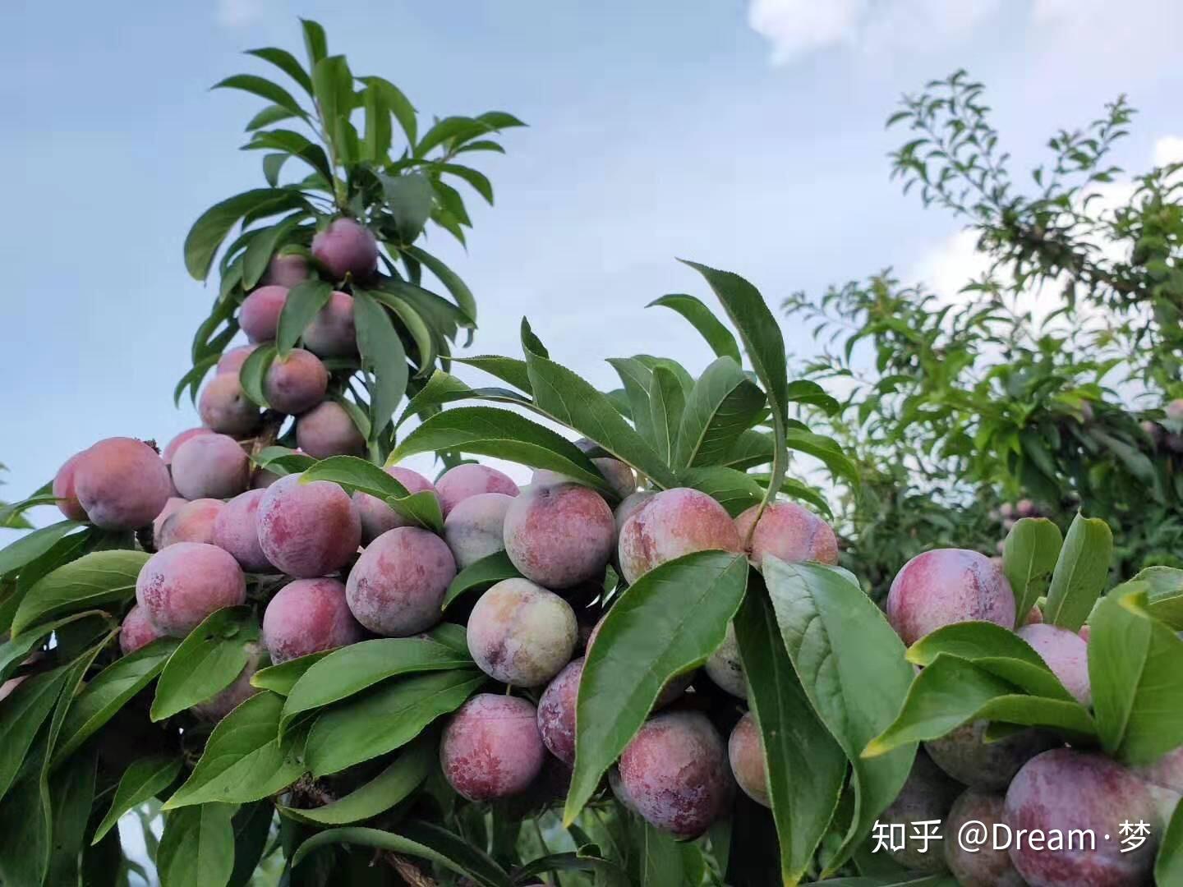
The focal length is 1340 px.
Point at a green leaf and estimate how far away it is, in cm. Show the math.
Position in the image: (841, 680)
Edges: (811, 564), (884, 808)
Apparent size = sqrt((884 - 811)^2 + (808 - 564)^2) = 255 px
True size ≈ 9.0 cm
Distance from the camera = focal length * true size / apparent size = 1340 * 9.0 / 255 = 47.3 cm
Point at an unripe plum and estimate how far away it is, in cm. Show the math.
Position in the image: (677, 773)
Edges: (664, 714), (692, 836)
Apparent size = sqrt((692 - 664)^2 + (836 - 714)^2) = 125 px
True size ≈ 5.1 cm
Distance from the camera = focal length * true size / apparent size = 1340 * 5.1 / 125 = 54.7 cm
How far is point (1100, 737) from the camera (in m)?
0.47
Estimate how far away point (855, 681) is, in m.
0.47
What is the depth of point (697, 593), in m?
0.50
